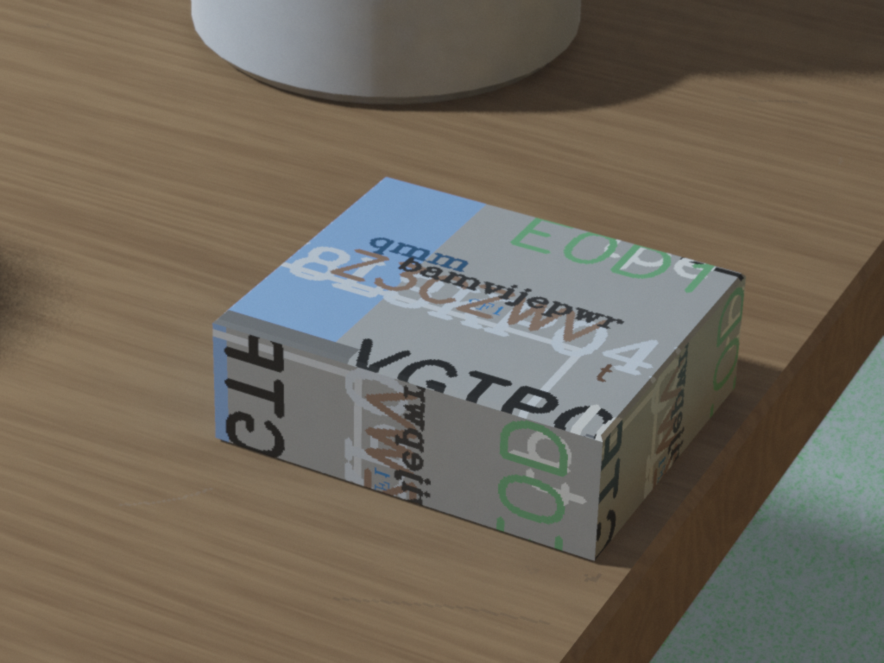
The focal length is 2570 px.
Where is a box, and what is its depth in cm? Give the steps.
Pixel: (480, 363)
Edges: (239, 301), (702, 426)
Size in pixels = √((702 − 239)² + (426 − 301)²) = 480 px
Actual size ≈ 9.8 cm
Distance from the camera = focal length × actual size ÷ size in pixels = 2570 × 9.8 ÷ 480 = 52.5 cm
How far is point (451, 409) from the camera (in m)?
0.486
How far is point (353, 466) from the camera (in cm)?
50.5
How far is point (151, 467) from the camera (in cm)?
51.1
